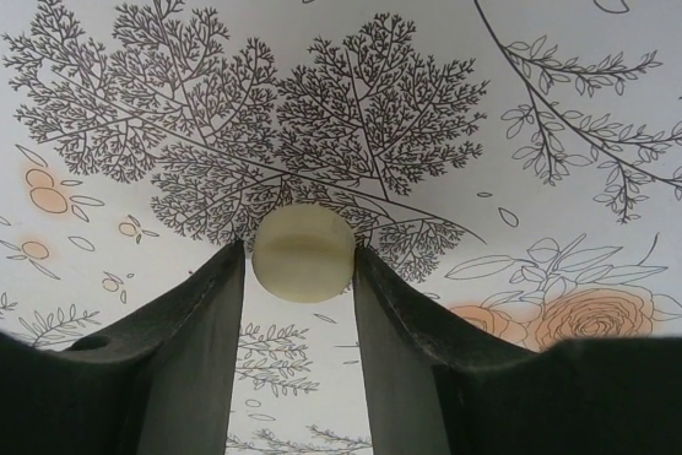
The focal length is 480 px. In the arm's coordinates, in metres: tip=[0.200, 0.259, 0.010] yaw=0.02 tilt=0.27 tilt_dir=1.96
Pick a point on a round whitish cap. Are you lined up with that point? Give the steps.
Round whitish cap: pixel (304, 244)
Where the gripper would land: (297, 255)
Gap right in the picture ≈ 0.003 m
Gap up in the picture ≈ 0.010 m
Picture right, in the arm's axes = (cos(yaw), sin(yaw)) = (cos(0.02), sin(0.02)) = (1.000, 0.020)
Picture up, in the arm's axes = (-sin(yaw), cos(yaw)) = (-0.020, 1.000)
Move = gap right * picture right + gap up * picture up = 0.003 * (1.000, 0.020) + 0.010 * (-0.020, 1.000) = (0.003, 0.010) m
Target = tip + move = (0.200, 0.259) + (0.003, 0.010) = (0.203, 0.269) m
Distance to move = sqrt(0.003^2 + 0.010^2) = 0.010 m
Lined up (within 0.02 m)? 0.010 < 0.02, so yes
